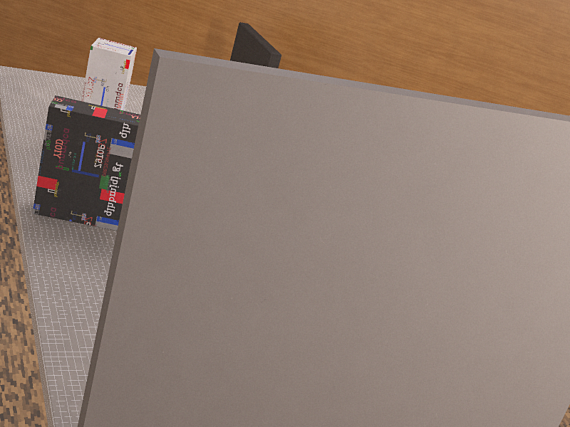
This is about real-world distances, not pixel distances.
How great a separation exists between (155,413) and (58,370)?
29.5 cm

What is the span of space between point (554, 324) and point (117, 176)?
72.5 centimetres

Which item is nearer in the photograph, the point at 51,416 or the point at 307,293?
the point at 307,293

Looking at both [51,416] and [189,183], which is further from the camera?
[51,416]

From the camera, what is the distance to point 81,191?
132.0cm

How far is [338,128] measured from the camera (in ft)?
2.216

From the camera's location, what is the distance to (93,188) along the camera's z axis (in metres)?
1.319

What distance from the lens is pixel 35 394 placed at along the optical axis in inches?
91.72

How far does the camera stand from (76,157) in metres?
1.294

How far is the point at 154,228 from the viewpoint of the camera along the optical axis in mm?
661

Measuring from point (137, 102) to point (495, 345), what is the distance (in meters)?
1.292

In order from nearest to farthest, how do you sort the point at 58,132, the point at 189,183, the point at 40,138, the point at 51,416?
the point at 189,183 < the point at 51,416 < the point at 58,132 < the point at 40,138

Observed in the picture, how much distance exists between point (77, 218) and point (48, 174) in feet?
0.283

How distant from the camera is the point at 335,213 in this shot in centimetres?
71.6

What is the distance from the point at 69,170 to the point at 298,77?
29.47 inches

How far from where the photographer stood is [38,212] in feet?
4.363

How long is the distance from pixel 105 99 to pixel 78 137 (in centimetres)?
27.0

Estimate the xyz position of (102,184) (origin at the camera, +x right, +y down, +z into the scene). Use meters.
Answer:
(-0.293, -0.046, 1.317)

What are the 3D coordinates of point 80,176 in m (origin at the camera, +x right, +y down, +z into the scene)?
(-0.327, -0.060, 1.308)

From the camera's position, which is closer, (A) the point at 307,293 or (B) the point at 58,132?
(A) the point at 307,293

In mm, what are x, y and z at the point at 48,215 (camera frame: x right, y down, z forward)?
(-386, 3, 1333)

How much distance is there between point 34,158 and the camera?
1.527 meters

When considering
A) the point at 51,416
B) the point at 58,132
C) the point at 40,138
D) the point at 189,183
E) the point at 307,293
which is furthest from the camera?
the point at 40,138
